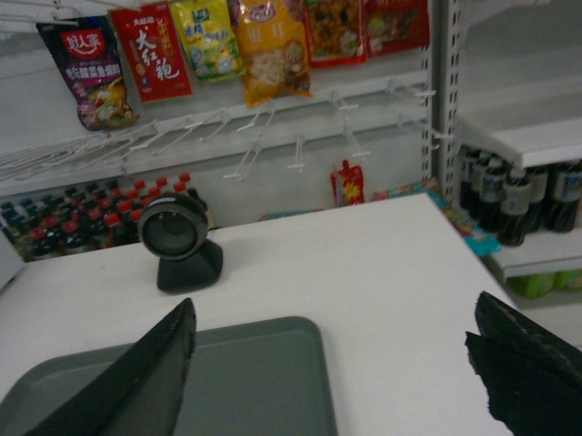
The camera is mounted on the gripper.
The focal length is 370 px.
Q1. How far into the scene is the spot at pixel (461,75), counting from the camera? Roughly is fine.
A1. It's roughly 102 centimetres from the lens.

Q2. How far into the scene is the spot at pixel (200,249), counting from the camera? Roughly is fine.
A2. It's roughly 53 centimetres from the lens.

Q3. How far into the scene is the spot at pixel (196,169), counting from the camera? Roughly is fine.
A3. It's roughly 114 centimetres from the lens.

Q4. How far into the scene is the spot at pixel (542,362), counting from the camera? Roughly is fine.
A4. It's roughly 8 centimetres from the lens.

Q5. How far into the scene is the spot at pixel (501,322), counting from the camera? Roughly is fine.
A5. It's roughly 9 centimetres from the lens.

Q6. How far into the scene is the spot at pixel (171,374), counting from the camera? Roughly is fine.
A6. It's roughly 8 centimetres from the lens.

